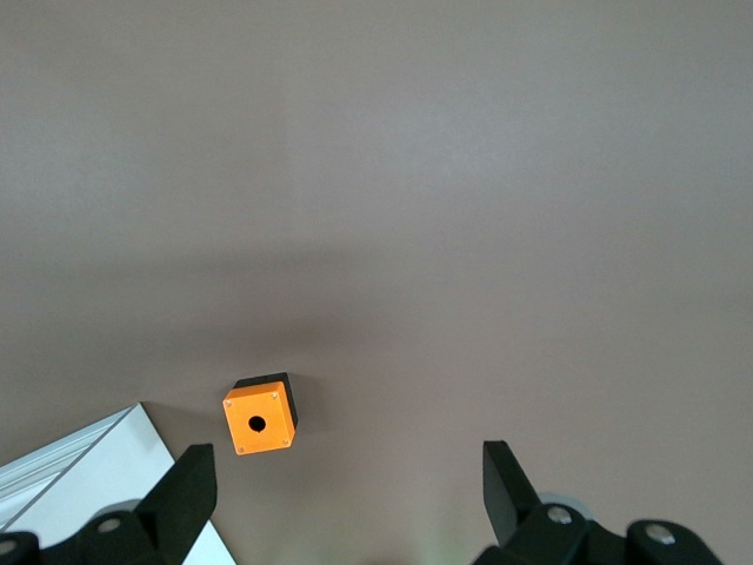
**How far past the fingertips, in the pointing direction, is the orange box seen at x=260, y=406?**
39.1 centimetres or so.

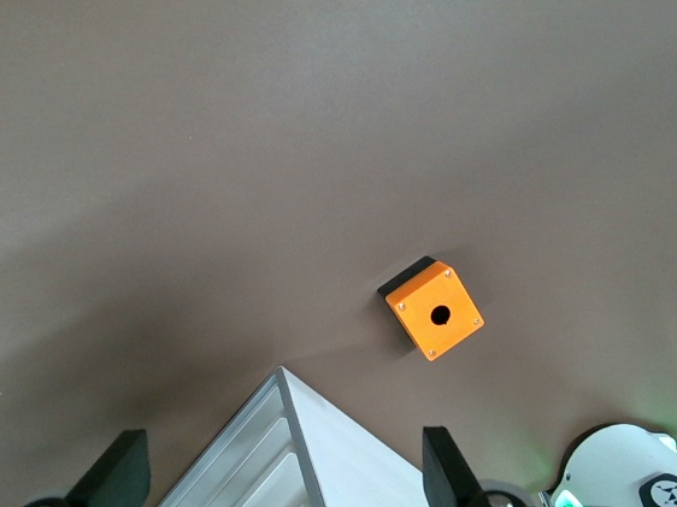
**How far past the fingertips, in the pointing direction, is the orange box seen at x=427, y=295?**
31.0 centimetres or so.

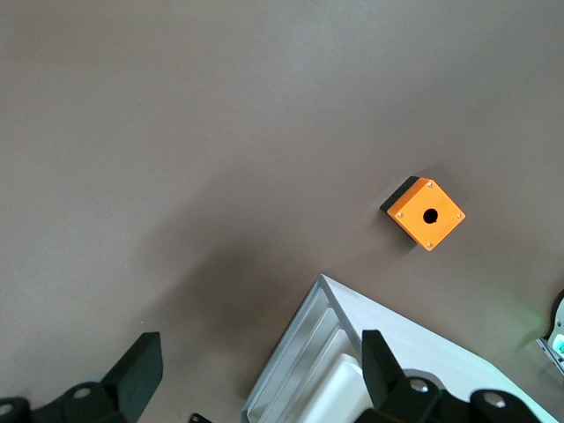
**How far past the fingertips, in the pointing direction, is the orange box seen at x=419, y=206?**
31.0 centimetres or so.

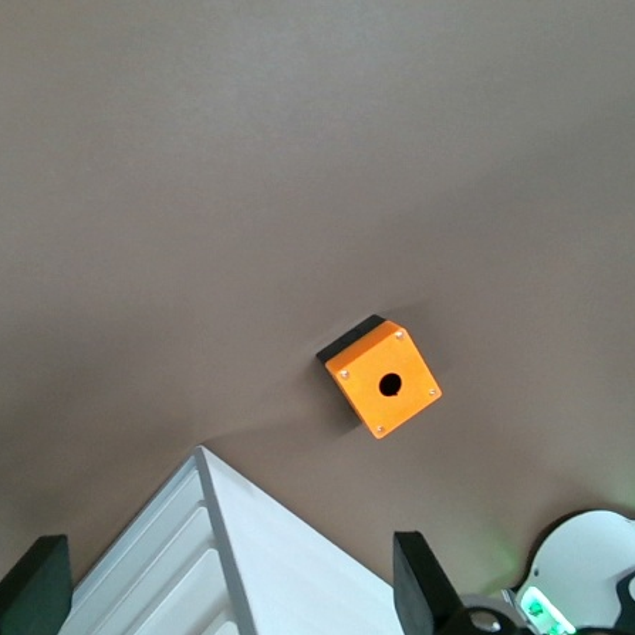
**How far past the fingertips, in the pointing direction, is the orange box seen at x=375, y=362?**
30.8 centimetres or so.

